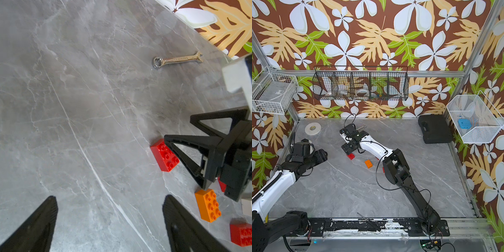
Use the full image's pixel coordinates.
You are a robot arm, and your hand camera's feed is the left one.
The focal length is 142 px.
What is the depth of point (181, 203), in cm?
27.0
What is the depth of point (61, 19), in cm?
24.4
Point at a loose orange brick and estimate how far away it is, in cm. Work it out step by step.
Location: (208, 205)
Endpoints: (198, 208), (218, 203)
Span in pixels = √((218 − 198)² + (208 − 203)²) = 21 px
Real span ≈ 3.9 cm
Depth = focal length × real span ÷ span in pixels = 142 × 3.9 ÷ 21 = 26.4 cm
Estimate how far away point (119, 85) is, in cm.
26.5
